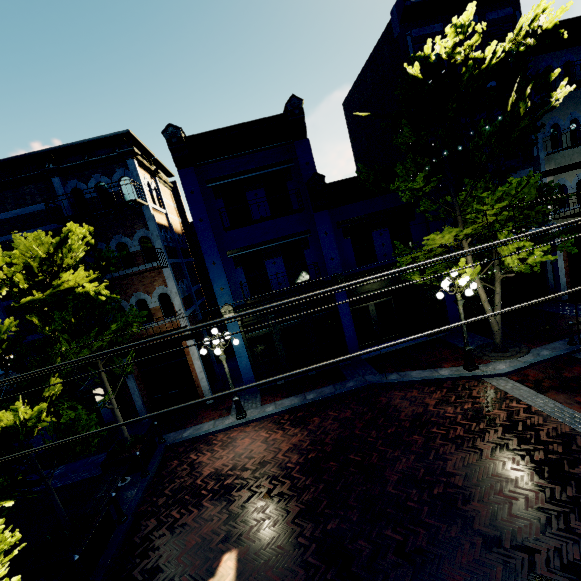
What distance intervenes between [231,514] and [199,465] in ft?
9.20

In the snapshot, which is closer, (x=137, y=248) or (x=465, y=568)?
(x=465, y=568)

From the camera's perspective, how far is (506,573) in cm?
510

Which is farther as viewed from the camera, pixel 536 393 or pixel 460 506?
pixel 536 393

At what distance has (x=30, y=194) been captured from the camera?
1300cm

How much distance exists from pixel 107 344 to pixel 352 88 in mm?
19848

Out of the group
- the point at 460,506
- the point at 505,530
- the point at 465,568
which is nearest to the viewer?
the point at 465,568

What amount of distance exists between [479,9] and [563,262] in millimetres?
11819

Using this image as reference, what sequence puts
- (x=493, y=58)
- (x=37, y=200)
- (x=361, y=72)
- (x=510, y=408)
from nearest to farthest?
(x=510, y=408), (x=493, y=58), (x=37, y=200), (x=361, y=72)

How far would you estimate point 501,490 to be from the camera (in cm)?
659

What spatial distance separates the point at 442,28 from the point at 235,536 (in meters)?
19.7

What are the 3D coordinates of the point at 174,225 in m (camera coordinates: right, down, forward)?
(-6.44, -3.57, 17.87)

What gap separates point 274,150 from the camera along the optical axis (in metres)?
13.7

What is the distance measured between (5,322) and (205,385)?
8497mm

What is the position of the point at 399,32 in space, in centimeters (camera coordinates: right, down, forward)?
(465, -1100, 1412)

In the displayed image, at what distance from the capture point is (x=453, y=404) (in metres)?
9.93

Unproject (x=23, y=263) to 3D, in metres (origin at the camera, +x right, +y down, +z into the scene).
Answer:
(-7.48, -0.74, 8.98)

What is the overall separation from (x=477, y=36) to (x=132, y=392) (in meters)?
18.0

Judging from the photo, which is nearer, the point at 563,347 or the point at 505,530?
the point at 505,530

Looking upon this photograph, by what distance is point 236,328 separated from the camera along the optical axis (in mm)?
14011

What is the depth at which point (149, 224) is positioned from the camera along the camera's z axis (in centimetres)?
1346

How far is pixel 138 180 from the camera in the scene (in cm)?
1324

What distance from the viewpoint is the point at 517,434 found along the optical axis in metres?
8.02
